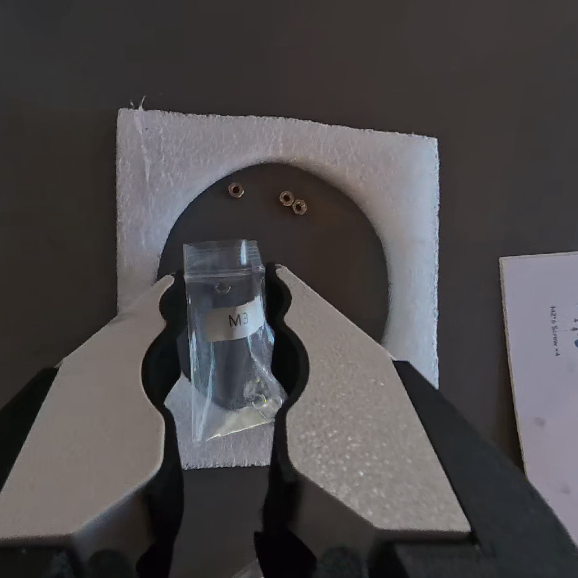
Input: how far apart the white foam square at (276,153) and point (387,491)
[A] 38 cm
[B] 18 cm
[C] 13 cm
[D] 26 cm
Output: [C] 13 cm
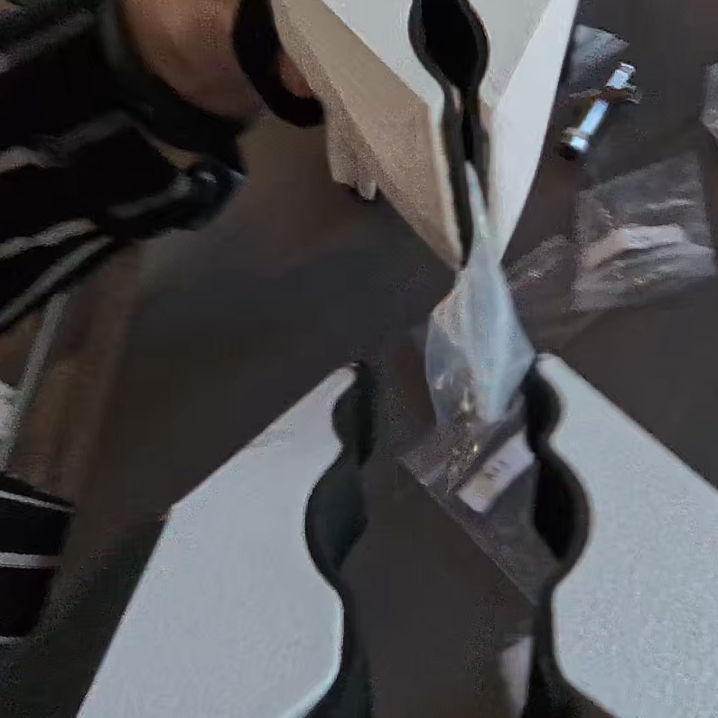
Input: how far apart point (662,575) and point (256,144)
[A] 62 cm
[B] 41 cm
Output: [B] 41 cm
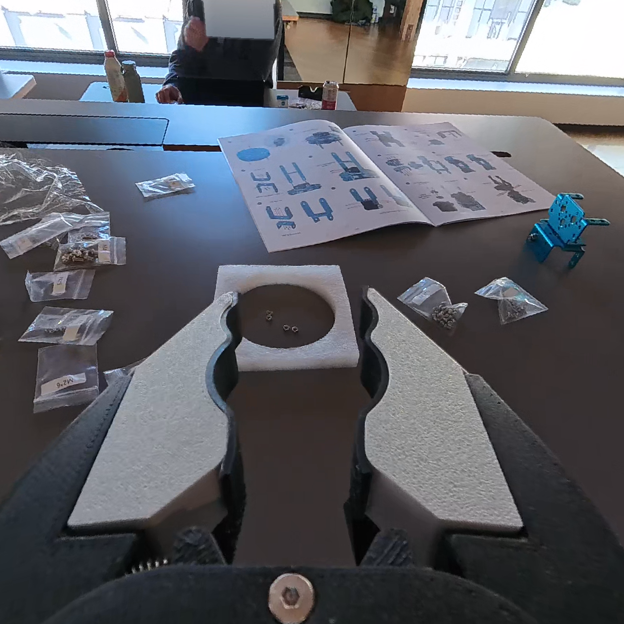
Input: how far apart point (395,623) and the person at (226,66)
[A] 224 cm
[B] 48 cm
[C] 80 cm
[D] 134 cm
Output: [A] 224 cm
